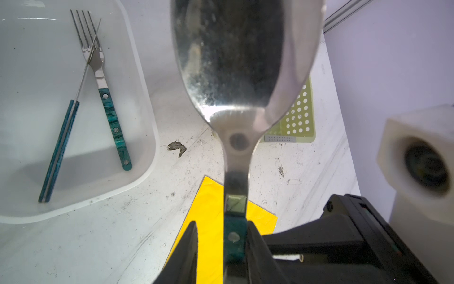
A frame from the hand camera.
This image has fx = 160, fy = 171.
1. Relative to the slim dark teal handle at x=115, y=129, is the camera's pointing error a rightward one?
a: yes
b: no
a
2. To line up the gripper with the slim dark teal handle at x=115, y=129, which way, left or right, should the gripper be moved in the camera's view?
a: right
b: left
b
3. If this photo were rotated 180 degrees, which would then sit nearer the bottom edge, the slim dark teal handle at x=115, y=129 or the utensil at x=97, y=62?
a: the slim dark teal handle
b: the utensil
b
